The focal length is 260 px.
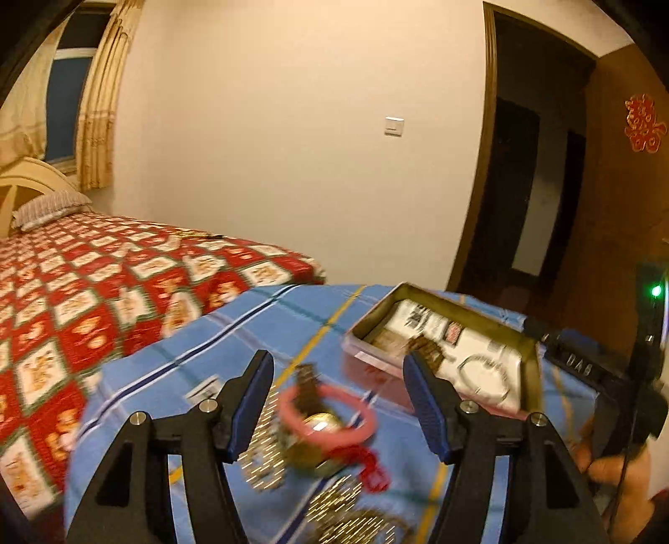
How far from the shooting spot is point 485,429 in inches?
2.40

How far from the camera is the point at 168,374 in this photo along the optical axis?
0.18m

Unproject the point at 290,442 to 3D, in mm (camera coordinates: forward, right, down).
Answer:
(150, -31, 104)

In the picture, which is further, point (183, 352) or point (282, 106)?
point (282, 106)

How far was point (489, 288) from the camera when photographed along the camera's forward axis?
7.626 feet

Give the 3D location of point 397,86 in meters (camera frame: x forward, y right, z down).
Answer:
(0.967, 0.299, -1.007)

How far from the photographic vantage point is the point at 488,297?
211.3cm

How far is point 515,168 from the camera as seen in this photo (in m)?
2.06

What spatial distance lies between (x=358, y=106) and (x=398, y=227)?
26.59 inches

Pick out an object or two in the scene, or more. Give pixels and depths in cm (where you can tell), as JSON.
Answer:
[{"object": "beads", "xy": [427, 347]}, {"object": "pink bangle", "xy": [326, 412]}, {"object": "blue plaid cloth", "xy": [251, 331], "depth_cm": 26.1}, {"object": "red patterned quilt", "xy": [84, 285]}, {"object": "red cord", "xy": [368, 465]}]

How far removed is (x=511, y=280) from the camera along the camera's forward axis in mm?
2569

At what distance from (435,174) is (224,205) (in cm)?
128.8

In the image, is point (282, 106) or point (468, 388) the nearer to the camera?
point (468, 388)

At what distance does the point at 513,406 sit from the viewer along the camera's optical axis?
0.666 feet

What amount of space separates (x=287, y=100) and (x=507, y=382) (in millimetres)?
1540

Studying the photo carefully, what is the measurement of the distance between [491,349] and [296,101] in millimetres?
1455

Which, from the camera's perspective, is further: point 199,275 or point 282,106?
point 282,106

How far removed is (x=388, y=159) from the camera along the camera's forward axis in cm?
114.8
